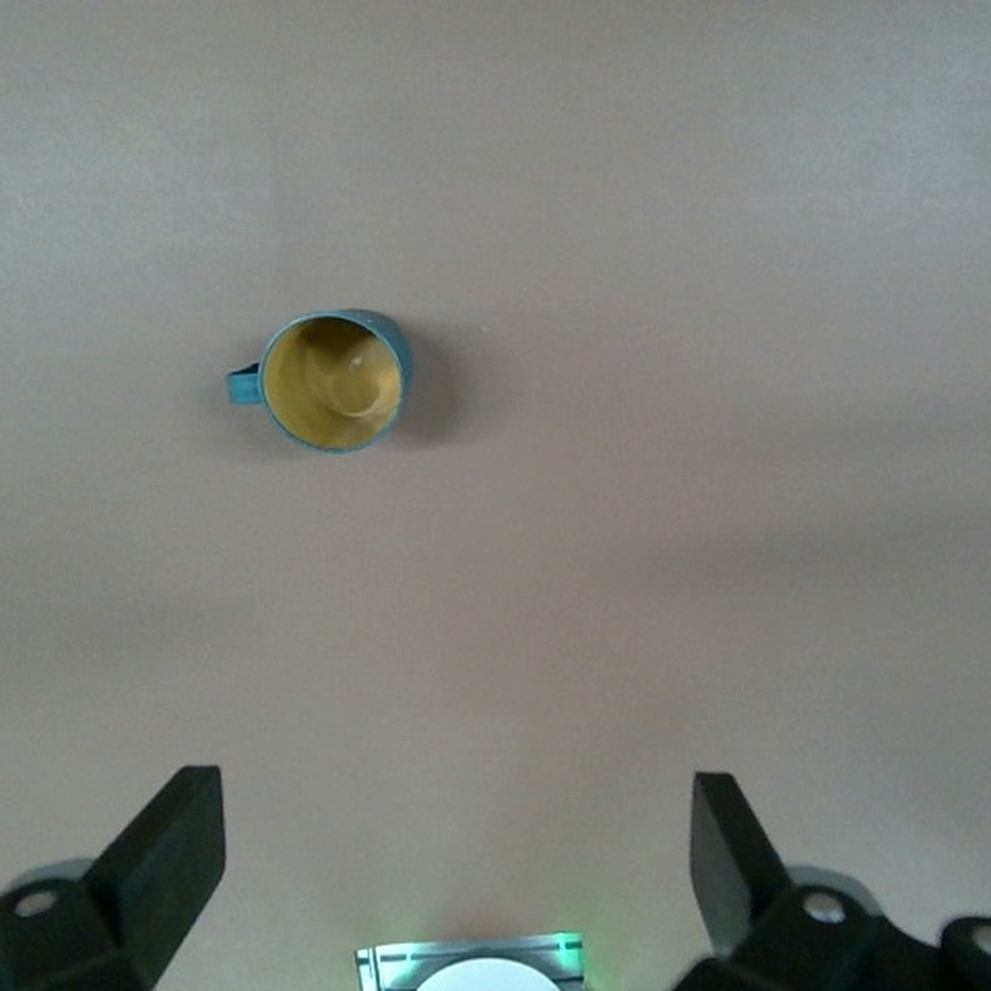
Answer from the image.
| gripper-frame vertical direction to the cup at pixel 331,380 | up |
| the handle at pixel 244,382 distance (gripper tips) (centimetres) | 36.0 |
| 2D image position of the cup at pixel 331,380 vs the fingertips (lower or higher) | higher |
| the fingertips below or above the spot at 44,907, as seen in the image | above |
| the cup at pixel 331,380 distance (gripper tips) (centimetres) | 42.5 |
